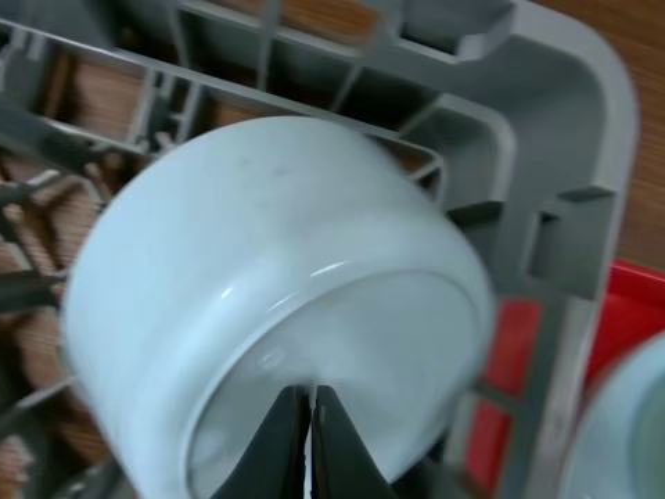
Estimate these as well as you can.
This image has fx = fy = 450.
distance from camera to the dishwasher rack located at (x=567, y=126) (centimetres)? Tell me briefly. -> 13.4 cm or so.
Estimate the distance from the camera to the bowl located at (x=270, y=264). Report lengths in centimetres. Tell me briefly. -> Maybe 8.5 cm.
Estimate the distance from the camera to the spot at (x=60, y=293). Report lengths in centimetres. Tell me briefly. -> About 17.3 cm.
